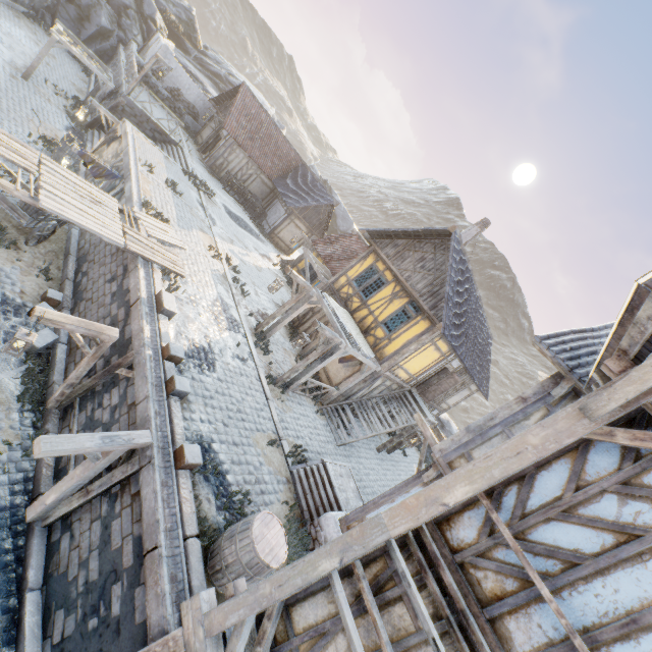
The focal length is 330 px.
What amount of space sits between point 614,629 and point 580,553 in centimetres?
58

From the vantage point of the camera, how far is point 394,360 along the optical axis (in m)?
13.8

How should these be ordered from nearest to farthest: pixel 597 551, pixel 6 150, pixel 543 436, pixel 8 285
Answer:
pixel 543 436 → pixel 597 551 → pixel 6 150 → pixel 8 285

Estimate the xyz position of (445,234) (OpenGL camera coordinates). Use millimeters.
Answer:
(5166, 3935, -14070)

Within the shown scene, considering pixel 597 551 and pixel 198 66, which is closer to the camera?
pixel 597 551

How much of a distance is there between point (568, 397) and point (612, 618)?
3.76 m

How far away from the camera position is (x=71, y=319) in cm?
665

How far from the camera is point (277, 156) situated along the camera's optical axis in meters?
27.5

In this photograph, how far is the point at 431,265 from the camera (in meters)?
14.2

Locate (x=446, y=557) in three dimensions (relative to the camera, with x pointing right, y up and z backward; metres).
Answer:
(1.43, -2.75, -3.87)

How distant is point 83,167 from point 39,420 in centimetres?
1407

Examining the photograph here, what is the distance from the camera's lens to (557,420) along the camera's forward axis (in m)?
3.06

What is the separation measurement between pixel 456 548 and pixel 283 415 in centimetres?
780

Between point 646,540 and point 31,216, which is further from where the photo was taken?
point 31,216

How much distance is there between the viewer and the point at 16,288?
32.1 ft

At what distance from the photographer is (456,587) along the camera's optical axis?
142 inches

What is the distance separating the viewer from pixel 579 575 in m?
3.28

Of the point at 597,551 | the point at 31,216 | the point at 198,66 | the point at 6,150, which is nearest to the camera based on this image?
the point at 597,551

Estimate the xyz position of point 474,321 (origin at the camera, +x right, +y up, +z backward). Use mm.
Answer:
(7957, 246, -17500)

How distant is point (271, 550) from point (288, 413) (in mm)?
5861

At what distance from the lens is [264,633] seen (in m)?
4.36

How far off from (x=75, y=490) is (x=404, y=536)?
635 centimetres
